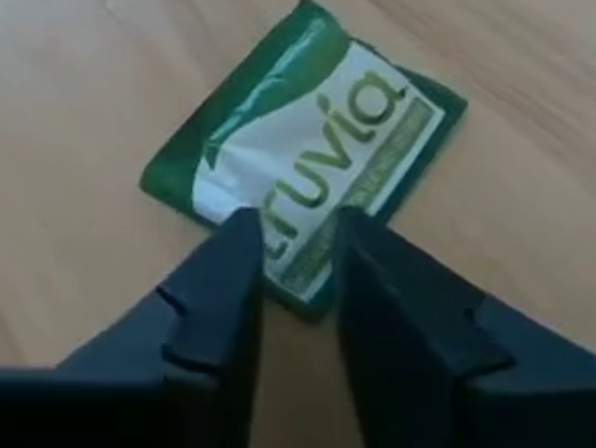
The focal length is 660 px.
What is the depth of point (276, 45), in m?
0.129
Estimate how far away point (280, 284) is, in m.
0.104
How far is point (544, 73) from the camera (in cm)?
12.3
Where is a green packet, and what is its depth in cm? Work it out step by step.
Pixel: (317, 134)
Edges: (215, 90), (391, 213)
Size in the image = √((391 - 215)² + (213 - 90)²) = 215 px
Real size ≈ 3.9 cm
Distance from the camera = focal length × real size / size in the image = 660 × 3.9 / 215 = 12.0 cm
